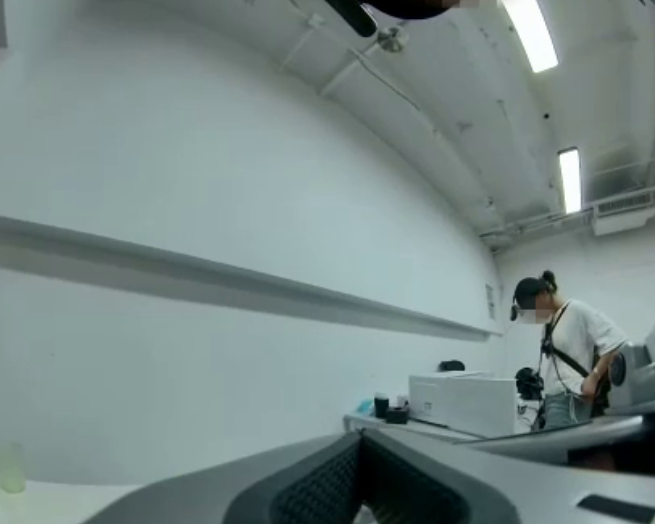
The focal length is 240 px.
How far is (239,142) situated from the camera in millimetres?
1359

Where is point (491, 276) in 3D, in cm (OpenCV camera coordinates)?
(284.9, 16.5, 370.1)

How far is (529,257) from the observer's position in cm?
359.4

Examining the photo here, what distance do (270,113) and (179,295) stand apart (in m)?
1.32

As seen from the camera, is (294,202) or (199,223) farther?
(294,202)

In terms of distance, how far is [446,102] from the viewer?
202.8 cm

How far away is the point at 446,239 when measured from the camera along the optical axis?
2.79 metres

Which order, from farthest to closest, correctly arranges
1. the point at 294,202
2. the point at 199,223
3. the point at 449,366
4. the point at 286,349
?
the point at 449,366 > the point at 294,202 > the point at 286,349 > the point at 199,223

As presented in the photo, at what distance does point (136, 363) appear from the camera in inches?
31.43

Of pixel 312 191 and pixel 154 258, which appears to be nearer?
pixel 154 258

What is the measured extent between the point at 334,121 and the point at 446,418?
2370mm

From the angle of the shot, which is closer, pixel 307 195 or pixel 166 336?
pixel 166 336

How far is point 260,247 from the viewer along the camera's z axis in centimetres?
121.0

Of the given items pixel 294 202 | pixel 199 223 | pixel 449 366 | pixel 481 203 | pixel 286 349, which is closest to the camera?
pixel 199 223

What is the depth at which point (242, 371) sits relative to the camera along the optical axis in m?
1.05

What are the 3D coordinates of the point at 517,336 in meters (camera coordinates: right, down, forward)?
(3.460, 1.249, 3.504)

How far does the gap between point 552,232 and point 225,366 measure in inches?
203.44

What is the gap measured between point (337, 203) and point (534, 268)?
403.5cm

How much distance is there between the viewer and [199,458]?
771 mm

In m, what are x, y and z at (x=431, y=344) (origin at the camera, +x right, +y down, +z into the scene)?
(1.010, 0.785, 2.127)

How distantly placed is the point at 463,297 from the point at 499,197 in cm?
167.7

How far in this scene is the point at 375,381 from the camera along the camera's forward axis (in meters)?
1.52

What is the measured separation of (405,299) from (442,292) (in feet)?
2.33
